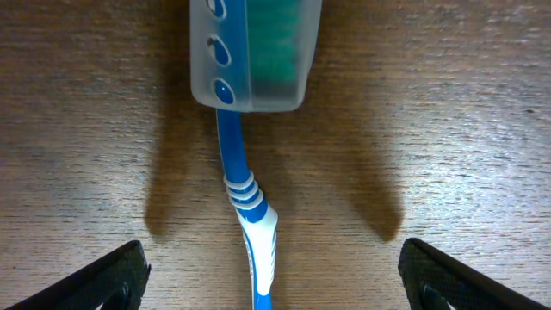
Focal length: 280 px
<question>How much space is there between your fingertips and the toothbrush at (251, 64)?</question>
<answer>0.066 m</answer>
